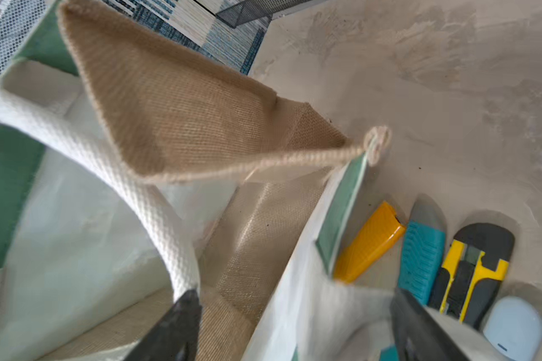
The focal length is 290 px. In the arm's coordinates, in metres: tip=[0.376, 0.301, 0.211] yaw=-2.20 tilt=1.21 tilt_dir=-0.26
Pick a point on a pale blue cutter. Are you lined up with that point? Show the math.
Pale blue cutter: pixel (513, 329)
Going straight down, the gripper lands at: (478, 337)
Gap right in the picture ≈ 0.028 m
Gap up in the picture ≈ 0.003 m
Picture right, in the arm's axes = (cos(yaw), sin(yaw)) = (cos(-2.20), sin(-2.20)) = (-0.589, -0.808)
Picture up, in the arm's axes = (-sin(yaw), cos(yaw)) = (0.808, -0.589)
Move = gap right × picture right + gap up × picture up = 0.028 × (-0.589, -0.808) + 0.003 × (0.808, -0.589) = (-0.014, -0.024) m
Target = tip + move = (0.376, 0.301) + (-0.014, -0.024) = (0.362, 0.277) m
Length of the move = √((-0.014)² + (-0.024)²) = 0.028 m
Lined up (within 0.02 m)? 0.028 ≥ 0.02, so no
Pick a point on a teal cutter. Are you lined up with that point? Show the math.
Teal cutter: pixel (421, 259)
Going straight down, the gripper lands at: (478, 337)
Gap right in the picture ≈ -0.024 m
Gap up in the picture ≈ 0.053 m
Picture right, in the arm's axes = (cos(yaw), sin(yaw)) = (cos(-2.20), sin(-2.20)) = (-0.589, -0.808)
Picture up, in the arm's axes = (-sin(yaw), cos(yaw)) = (0.808, -0.589)
Move = gap right × picture right + gap up × picture up = -0.024 × (-0.589, -0.808) + 0.053 × (0.808, -0.589) = (0.057, -0.012) m
Target = tip + move = (0.376, 0.301) + (0.057, -0.012) = (0.433, 0.289) m
Length of the move = √(0.057² + (-0.012)²) = 0.058 m
Lined up (within 0.02 m)? 0.058 ≥ 0.02, so no
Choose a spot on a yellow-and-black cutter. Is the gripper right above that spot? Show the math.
Yellow-and-black cutter: pixel (475, 268)
Going straight down, the gripper lands at: (478, 337)
Gap right in the picture ≈ 0.016 m
Gap up in the picture ≈ 0.040 m
Picture right, in the arm's axes = (cos(yaw), sin(yaw)) = (cos(-2.20), sin(-2.20)) = (-0.589, -0.808)
Picture up, in the arm's axes = (-sin(yaw), cos(yaw)) = (0.808, -0.589)
Move = gap right × picture right + gap up × picture up = 0.016 × (-0.589, -0.808) + 0.040 × (0.808, -0.589) = (0.023, -0.036) m
Target = tip + move = (0.376, 0.301) + (0.023, -0.036) = (0.399, 0.265) m
Length of the move = √(0.023² + (-0.036)²) = 0.043 m
Lined up (within 0.02 m)? 0.043 ≥ 0.02, so no
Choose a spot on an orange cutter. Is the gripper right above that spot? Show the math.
Orange cutter: pixel (368, 243)
Going straight down, the gripper lands at: (478, 337)
Gap right in the picture ≈ -0.075 m
Gap up in the picture ≈ 0.077 m
Picture right, in the arm's axes = (cos(yaw), sin(yaw)) = (cos(-2.20), sin(-2.20)) = (-0.589, -0.808)
Picture up, in the arm's axes = (-sin(yaw), cos(yaw)) = (0.808, -0.589)
Move = gap right × picture right + gap up × picture up = -0.075 × (-0.589, -0.808) + 0.077 × (0.808, -0.589) = (0.106, 0.015) m
Target = tip + move = (0.376, 0.301) + (0.106, 0.015) = (0.482, 0.316) m
Length of the move = √(0.106² + 0.015²) = 0.107 m
Lined up (within 0.02 m)? 0.107 ≥ 0.02, so no
